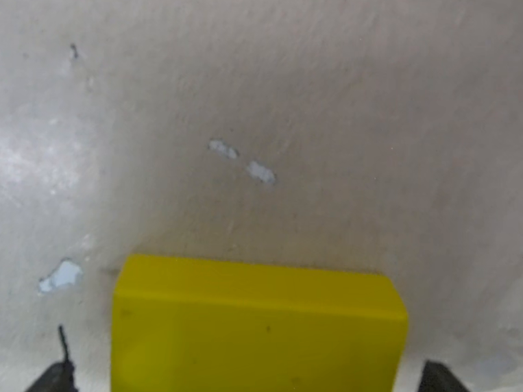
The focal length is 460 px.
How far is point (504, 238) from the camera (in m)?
0.106
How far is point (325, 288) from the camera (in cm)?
10.0
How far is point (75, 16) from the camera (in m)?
0.091
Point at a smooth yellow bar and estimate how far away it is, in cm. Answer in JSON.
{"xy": [238, 343], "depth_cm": 9.5}
